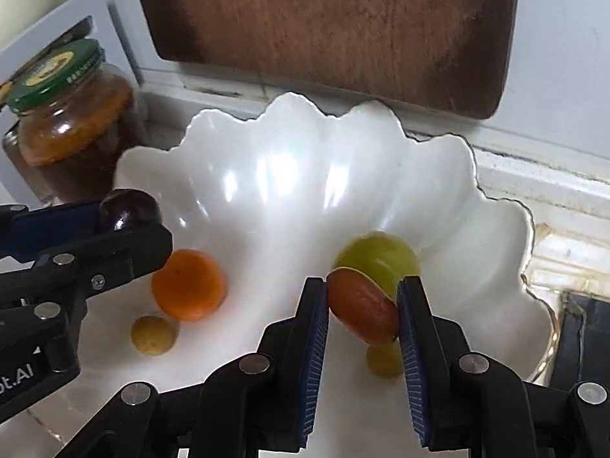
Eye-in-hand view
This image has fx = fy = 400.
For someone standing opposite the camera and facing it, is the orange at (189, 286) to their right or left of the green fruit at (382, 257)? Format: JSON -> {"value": "right"}
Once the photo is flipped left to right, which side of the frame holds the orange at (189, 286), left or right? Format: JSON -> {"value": "right"}
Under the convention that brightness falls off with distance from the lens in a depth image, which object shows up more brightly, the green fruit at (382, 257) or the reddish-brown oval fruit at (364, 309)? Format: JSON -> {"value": "the reddish-brown oval fruit"}
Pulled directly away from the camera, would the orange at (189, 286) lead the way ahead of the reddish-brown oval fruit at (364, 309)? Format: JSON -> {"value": "yes"}
